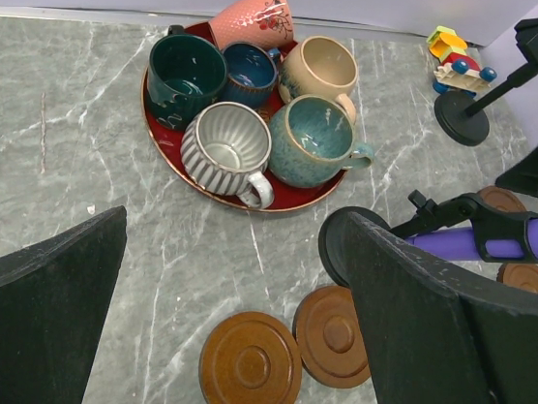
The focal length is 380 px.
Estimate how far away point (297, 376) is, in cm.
39.5
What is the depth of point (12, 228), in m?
0.38
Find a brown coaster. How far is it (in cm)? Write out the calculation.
Pixel: (251, 359)
Edges: (200, 357), (300, 357)
Apparent size = 300 - 200 = 100 px
Real size ~ 10.8 cm
Depth = focal length * real size / apparent size = 380 * 10.8 / 100 = 41.0 cm
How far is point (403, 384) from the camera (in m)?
0.09
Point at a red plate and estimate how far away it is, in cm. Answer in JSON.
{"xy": [291, 198], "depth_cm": 48.2}
